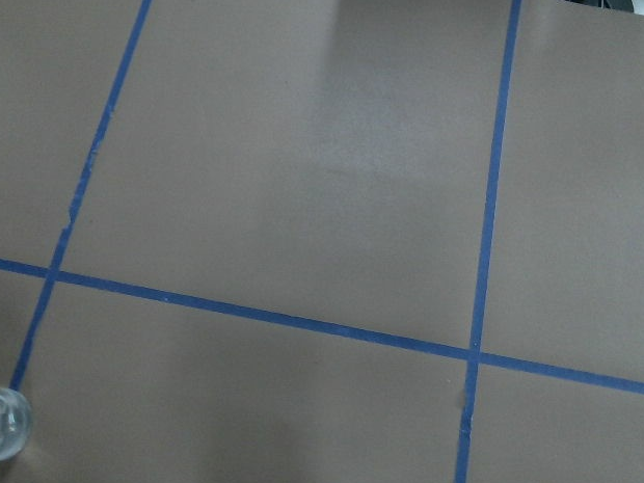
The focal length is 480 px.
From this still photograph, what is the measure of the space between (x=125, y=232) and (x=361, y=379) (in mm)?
265

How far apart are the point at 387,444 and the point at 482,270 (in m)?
0.18

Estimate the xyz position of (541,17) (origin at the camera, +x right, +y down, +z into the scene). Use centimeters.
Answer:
(24.1, -24.6, 52.1)

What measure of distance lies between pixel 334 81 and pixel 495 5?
0.20 meters

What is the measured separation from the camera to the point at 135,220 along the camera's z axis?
18.45 inches

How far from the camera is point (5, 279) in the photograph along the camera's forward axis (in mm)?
455

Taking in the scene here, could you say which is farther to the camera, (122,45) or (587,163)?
(122,45)

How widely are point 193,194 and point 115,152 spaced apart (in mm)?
94

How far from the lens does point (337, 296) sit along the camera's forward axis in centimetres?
45.0

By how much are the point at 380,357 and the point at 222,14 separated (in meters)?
0.40

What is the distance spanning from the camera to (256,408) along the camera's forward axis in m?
0.43

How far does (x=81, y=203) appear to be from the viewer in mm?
473

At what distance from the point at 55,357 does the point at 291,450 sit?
22.9cm

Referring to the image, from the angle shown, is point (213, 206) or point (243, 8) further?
point (243, 8)

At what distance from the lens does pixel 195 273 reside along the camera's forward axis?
0.46m

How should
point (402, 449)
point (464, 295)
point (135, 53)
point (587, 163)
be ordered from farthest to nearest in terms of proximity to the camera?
point (135, 53) → point (587, 163) → point (464, 295) → point (402, 449)

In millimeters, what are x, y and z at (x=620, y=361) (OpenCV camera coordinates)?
(271, 110, 435)

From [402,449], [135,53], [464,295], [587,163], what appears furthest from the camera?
[135,53]

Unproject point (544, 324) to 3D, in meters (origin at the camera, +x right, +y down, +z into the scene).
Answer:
(0.206, 0.077, 0.443)

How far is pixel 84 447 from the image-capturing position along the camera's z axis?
16.49 inches

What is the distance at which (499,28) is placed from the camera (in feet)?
1.70

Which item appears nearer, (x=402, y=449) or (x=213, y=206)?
(x=402, y=449)

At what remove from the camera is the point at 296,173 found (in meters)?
0.48
